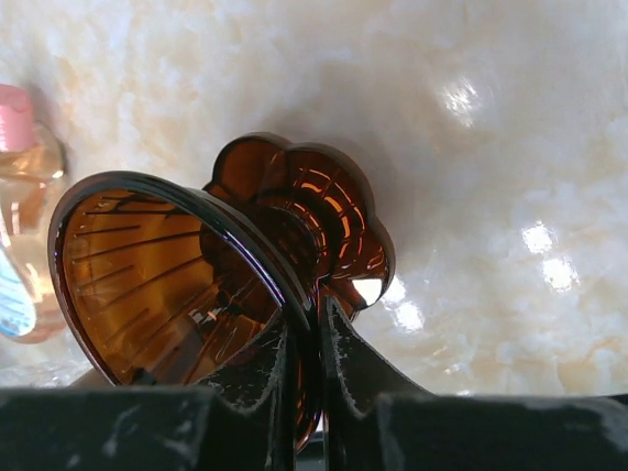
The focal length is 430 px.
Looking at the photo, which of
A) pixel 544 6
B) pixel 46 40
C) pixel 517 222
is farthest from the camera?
pixel 46 40

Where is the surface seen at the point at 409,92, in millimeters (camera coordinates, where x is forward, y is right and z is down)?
(170, 38, -56)

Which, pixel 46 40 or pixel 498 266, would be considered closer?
pixel 498 266

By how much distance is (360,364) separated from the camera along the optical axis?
86 millimetres

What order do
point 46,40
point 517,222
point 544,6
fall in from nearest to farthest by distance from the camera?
point 544,6 → point 517,222 → point 46,40

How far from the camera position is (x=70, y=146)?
11.51 inches

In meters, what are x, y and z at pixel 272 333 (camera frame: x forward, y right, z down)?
(0.104, -0.010, 0.024)

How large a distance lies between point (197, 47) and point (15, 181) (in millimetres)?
161

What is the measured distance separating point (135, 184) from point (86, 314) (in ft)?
0.229

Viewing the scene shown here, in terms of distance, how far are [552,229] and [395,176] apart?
0.216 ft

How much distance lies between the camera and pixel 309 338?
10.6 cm

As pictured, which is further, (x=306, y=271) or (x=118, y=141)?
(x=118, y=141)

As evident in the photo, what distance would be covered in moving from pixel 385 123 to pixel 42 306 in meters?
0.291

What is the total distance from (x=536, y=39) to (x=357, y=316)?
148 millimetres

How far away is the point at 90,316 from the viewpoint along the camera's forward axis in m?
0.164

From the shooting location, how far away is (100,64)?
247 millimetres

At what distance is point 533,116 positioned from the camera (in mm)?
152

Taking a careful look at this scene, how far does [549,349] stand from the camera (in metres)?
0.183

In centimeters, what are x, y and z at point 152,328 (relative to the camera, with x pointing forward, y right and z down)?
(17.6, -6.6, 3.8)

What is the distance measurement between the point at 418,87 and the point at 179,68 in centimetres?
12.4

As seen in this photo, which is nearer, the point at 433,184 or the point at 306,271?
the point at 306,271

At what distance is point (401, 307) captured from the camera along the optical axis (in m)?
0.213

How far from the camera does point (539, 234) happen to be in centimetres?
16.7
